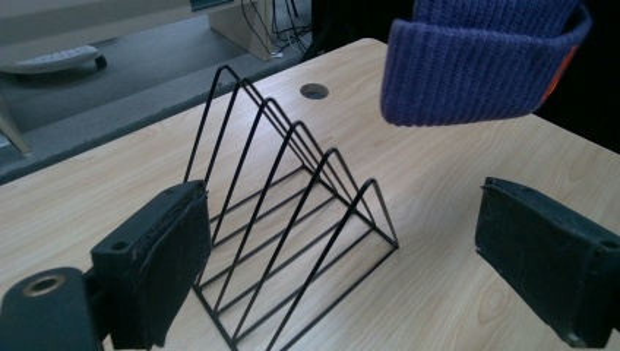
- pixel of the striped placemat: Not in view.
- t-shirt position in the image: T-shirt not found.
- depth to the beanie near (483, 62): 7 in.
